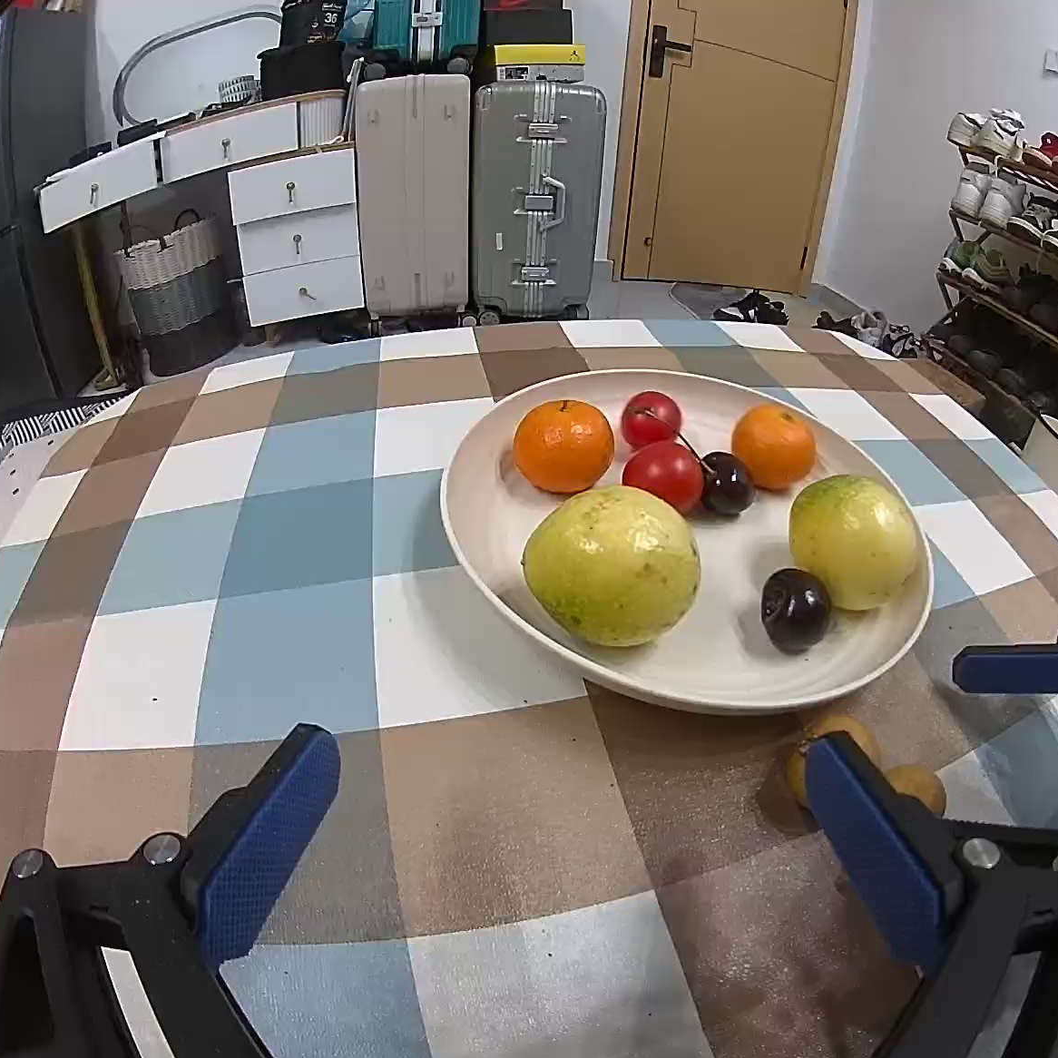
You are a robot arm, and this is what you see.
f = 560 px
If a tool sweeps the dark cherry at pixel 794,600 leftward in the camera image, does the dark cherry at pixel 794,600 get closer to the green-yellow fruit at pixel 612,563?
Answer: yes
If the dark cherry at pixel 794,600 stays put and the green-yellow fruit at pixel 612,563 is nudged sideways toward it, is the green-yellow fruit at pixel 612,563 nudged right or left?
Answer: right
